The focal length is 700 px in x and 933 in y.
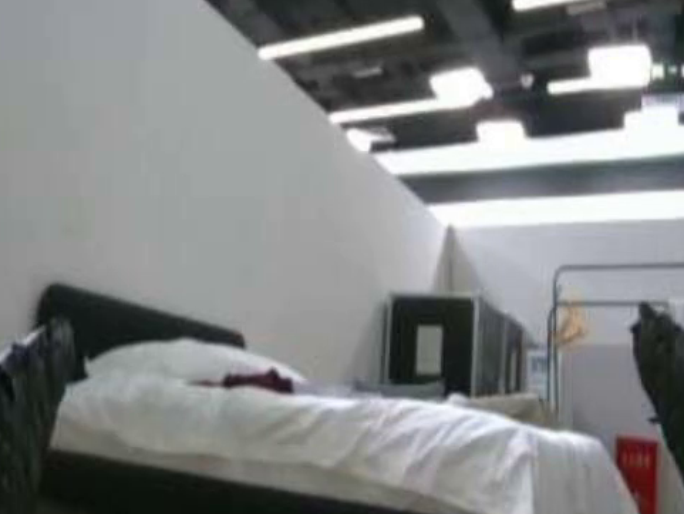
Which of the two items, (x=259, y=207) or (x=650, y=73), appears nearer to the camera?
(x=259, y=207)

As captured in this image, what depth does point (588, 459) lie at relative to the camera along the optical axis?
2400mm

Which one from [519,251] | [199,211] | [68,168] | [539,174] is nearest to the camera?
[68,168]

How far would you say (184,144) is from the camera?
3.53m

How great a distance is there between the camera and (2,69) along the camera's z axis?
2.62 meters

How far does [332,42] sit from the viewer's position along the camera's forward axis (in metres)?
7.28

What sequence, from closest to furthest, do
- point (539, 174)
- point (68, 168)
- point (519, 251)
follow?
point (68, 168)
point (519, 251)
point (539, 174)

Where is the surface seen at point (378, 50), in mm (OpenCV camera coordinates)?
(387, -1643, 7598)

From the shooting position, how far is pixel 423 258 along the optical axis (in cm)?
645.6

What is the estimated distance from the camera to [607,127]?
8176 millimetres

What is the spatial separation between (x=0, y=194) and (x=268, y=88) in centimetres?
191.7

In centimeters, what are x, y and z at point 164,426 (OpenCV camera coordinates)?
(-61.6, 43.9, 232.8)

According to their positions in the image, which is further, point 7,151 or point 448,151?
point 448,151

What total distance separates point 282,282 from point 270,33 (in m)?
3.51

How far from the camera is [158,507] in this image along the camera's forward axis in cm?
229.6

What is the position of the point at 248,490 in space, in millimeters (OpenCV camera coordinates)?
(-298, 556, 2137)

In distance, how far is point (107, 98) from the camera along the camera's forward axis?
121.30 inches

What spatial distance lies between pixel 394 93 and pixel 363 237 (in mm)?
3133

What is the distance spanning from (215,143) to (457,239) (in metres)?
3.71

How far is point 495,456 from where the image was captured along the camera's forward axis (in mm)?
1803

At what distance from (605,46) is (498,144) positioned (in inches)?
63.05

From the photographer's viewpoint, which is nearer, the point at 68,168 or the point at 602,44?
the point at 68,168

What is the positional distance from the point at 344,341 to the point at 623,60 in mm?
4029
